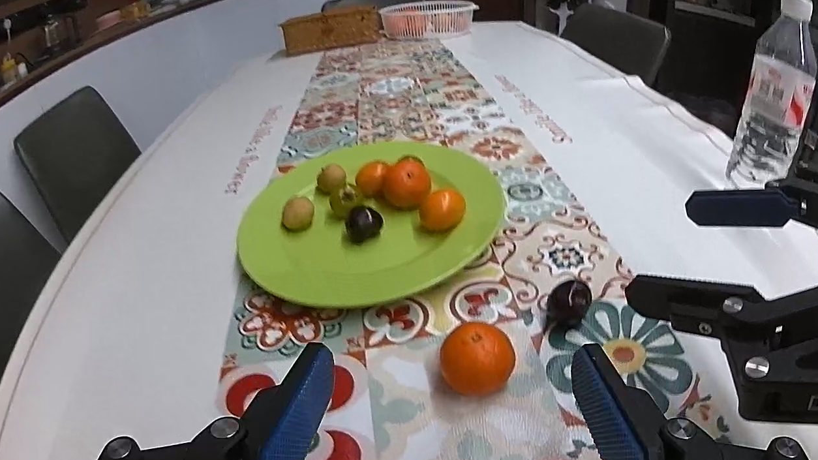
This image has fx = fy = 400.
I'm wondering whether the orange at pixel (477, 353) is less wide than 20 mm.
no
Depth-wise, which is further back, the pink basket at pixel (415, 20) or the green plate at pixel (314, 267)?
Measured from the camera, the farther of the pink basket at pixel (415, 20) and the green plate at pixel (314, 267) is the pink basket.
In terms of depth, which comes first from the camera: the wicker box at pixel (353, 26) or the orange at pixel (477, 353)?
Measured from the camera, the closer of the wicker box at pixel (353, 26) and the orange at pixel (477, 353) is the orange.
